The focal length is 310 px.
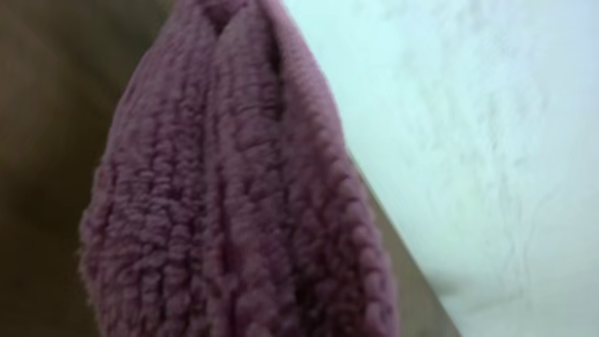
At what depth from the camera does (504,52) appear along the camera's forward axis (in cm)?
25.0

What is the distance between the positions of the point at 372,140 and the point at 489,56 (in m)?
0.147

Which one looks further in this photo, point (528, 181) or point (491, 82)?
point (528, 181)

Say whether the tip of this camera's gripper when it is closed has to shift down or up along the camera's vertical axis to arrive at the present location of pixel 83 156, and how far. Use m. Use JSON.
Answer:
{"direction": "up", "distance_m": 0.040}

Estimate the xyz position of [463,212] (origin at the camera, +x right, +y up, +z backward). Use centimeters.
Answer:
(22.4, -6.1, -41.9)

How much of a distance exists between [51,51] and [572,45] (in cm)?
34.0

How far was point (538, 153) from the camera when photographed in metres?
0.311

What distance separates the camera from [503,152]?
325 millimetres

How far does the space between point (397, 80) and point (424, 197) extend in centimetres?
19.2

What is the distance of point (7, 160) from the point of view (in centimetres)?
12.7

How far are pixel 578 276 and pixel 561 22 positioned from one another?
0.409 meters

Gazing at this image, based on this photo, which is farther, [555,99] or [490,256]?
[490,256]

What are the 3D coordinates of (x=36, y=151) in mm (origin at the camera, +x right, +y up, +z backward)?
(-119, 8, -135)

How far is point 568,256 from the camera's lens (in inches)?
16.45

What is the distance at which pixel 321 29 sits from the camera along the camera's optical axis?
0.919 feet

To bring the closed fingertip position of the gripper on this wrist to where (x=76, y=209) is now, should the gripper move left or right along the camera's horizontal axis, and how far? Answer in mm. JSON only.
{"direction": "left", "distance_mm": 108}

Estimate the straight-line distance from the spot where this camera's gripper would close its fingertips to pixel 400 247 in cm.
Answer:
44.1

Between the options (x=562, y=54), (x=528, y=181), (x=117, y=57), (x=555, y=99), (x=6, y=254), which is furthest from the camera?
(x=528, y=181)

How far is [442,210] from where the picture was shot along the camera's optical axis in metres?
0.428

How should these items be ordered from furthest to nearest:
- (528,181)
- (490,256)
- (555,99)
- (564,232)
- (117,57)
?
(490,256)
(564,232)
(528,181)
(555,99)
(117,57)

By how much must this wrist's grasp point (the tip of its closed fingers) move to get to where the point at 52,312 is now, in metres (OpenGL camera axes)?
(-0.111, -0.031, -0.040)

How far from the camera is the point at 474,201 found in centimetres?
39.6

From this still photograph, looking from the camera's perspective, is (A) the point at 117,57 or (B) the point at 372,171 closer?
(A) the point at 117,57

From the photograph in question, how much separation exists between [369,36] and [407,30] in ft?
0.109

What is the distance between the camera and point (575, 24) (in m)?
0.222

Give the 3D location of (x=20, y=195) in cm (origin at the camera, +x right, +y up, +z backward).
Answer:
(-12.2, -1.1, -13.0)

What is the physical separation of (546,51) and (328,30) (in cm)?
17.7
